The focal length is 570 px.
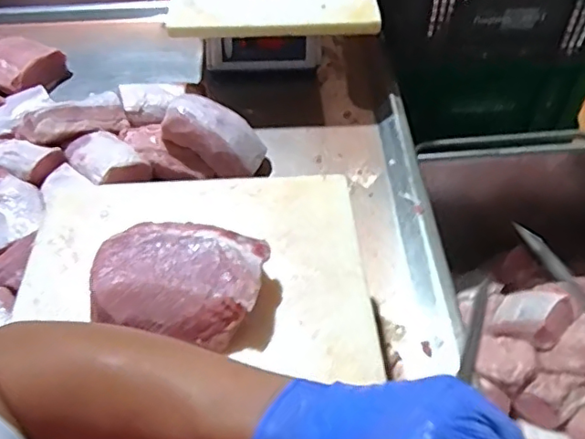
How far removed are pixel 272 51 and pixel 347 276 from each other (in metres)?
0.59

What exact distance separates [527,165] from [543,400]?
1.454 ft

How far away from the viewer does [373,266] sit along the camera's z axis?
849 millimetres

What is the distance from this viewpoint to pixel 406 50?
1.23 m

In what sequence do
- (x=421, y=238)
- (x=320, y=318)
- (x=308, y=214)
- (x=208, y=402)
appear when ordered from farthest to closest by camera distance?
(x=421, y=238)
(x=308, y=214)
(x=320, y=318)
(x=208, y=402)

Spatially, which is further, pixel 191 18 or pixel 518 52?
pixel 518 52

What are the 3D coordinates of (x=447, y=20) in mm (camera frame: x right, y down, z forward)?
(325, -419, 1186)

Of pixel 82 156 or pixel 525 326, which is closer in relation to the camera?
pixel 82 156

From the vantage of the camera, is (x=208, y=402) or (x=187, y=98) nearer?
(x=208, y=402)

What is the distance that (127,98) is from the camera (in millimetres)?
972

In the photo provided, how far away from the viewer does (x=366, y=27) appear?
37.43 inches

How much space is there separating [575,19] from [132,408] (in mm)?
1221

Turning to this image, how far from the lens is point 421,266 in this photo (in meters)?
0.84

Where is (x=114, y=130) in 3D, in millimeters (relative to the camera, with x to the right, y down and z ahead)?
(-303, -152, 942)

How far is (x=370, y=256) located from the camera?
858 millimetres

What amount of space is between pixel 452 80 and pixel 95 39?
2.659 ft

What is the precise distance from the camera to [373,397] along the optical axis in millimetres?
295

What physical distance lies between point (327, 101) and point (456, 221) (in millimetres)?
444

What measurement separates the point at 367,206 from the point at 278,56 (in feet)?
1.18

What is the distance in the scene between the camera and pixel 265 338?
22.85 inches

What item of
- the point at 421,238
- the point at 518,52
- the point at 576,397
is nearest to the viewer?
the point at 421,238

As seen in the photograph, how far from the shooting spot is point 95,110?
36.46 inches

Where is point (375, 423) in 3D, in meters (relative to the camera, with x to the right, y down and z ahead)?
(0.037, 0.092, 0.272)
